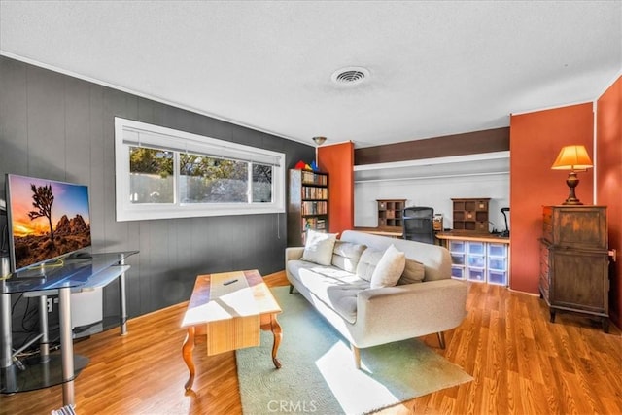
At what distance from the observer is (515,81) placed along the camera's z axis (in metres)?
2.52

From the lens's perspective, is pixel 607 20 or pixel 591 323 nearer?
pixel 607 20

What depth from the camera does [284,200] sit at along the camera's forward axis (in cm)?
459

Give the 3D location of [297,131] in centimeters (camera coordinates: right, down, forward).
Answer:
(-21, -120, 427)

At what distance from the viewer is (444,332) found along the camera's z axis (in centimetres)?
246

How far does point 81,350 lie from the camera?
2.19 metres

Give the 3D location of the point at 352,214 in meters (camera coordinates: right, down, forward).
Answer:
(0.75, 0.12, 4.93)

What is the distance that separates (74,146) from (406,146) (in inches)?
179

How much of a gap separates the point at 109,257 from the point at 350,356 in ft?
7.22

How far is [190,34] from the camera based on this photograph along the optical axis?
1.83 meters

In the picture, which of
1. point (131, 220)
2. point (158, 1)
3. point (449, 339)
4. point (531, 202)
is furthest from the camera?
point (531, 202)

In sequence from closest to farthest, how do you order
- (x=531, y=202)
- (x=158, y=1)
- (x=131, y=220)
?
1. (x=158, y=1)
2. (x=131, y=220)
3. (x=531, y=202)

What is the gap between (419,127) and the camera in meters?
4.06

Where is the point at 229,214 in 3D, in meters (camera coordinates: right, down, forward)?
(-1.12, 0.09, 3.73)

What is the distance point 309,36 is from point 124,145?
85.1 inches

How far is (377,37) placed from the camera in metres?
1.85

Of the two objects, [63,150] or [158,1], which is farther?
[63,150]

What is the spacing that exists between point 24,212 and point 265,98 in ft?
7.13

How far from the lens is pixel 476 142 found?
13.7 feet

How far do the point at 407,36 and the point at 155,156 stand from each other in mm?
2777

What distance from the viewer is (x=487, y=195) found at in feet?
14.3

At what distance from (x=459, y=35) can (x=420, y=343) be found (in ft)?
7.71

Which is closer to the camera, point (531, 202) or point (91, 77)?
point (91, 77)
